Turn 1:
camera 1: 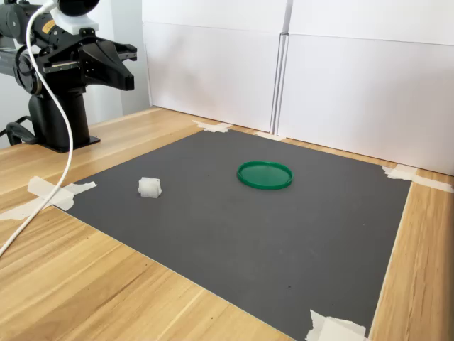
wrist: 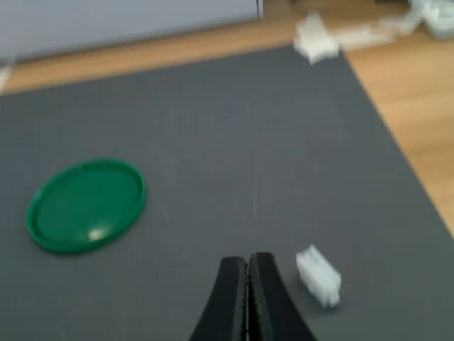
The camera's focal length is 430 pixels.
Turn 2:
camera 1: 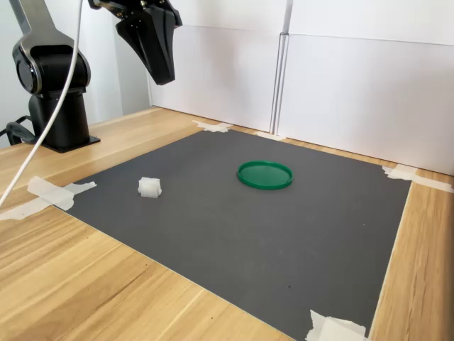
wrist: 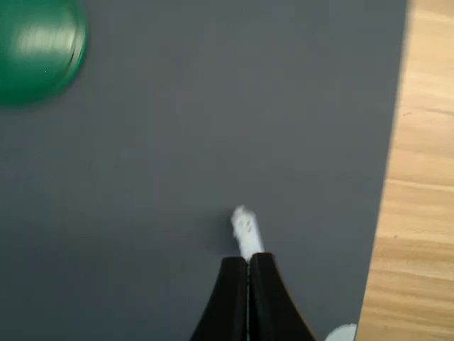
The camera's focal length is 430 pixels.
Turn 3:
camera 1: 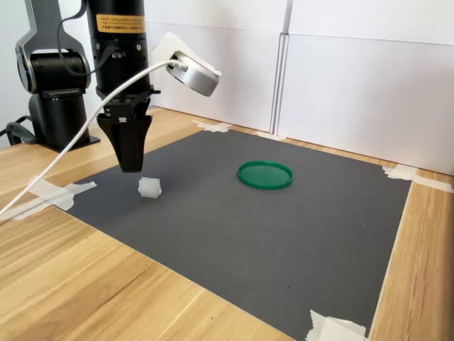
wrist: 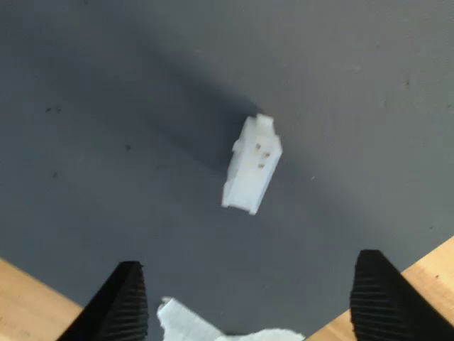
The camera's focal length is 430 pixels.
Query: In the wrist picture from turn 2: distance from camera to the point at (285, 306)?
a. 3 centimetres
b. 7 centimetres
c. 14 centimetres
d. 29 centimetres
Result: c
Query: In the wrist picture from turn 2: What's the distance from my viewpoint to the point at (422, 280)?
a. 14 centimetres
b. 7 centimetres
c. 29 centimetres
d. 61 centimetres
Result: c
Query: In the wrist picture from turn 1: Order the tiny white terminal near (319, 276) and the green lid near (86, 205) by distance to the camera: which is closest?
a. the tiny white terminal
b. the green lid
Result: a
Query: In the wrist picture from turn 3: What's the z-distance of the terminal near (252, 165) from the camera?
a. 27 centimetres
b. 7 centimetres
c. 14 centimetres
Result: c
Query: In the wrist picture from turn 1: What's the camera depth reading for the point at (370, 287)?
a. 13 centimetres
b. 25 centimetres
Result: b
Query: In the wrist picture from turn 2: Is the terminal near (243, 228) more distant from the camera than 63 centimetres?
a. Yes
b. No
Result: b
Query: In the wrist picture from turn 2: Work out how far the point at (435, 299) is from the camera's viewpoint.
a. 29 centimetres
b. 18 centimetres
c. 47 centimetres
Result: a
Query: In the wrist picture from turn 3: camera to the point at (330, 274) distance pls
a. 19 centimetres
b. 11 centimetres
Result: a
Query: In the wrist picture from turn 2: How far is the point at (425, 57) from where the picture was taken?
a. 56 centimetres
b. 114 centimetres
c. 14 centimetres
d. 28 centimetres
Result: d
